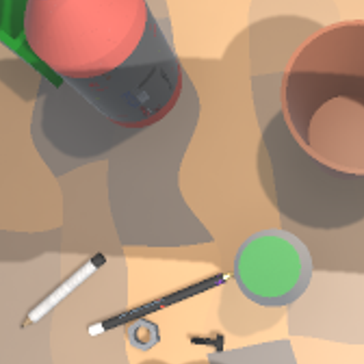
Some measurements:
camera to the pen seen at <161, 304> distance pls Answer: 38.1 centimeters
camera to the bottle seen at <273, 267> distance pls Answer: 26.9 centimeters
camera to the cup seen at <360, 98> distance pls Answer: 38.0 centimeters
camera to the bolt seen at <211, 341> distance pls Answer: 36.9 centimeters
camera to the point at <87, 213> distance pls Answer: 41.0 centimeters
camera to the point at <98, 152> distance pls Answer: 41.7 centimeters
